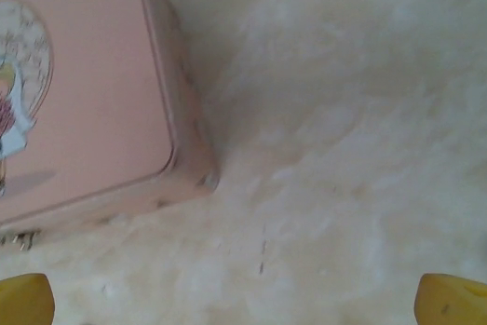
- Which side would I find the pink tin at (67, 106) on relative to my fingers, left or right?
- Left
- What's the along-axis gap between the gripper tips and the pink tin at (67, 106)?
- Approx. 13.4cm
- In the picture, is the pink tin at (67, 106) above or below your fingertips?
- Above
